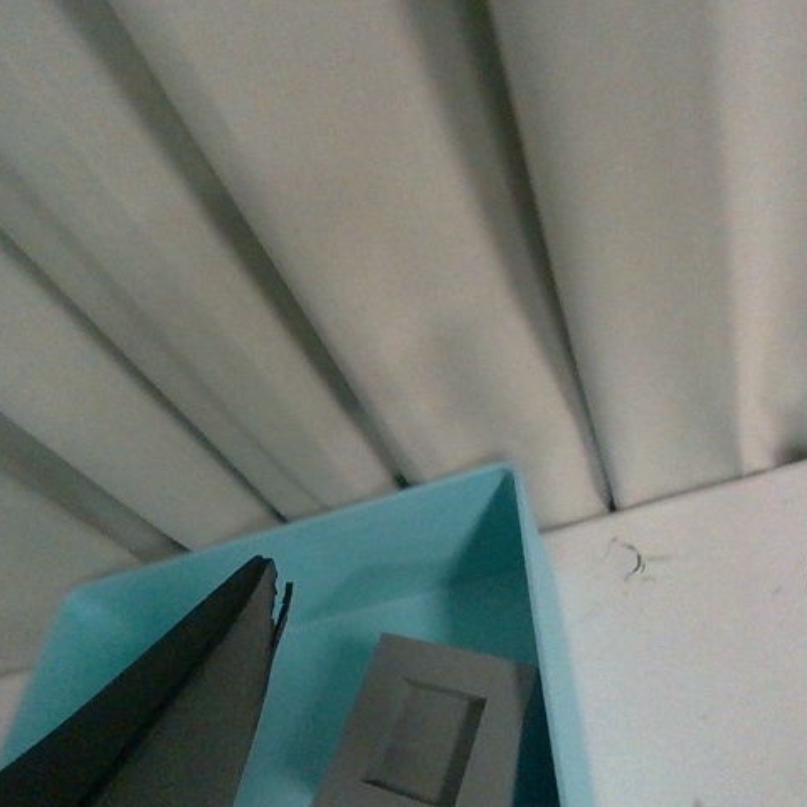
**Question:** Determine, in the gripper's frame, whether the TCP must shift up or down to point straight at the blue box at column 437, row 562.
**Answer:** down

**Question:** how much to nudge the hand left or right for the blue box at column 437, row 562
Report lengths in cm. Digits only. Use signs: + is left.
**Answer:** +2.5

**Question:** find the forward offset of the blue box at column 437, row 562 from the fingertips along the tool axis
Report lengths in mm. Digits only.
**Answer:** 251

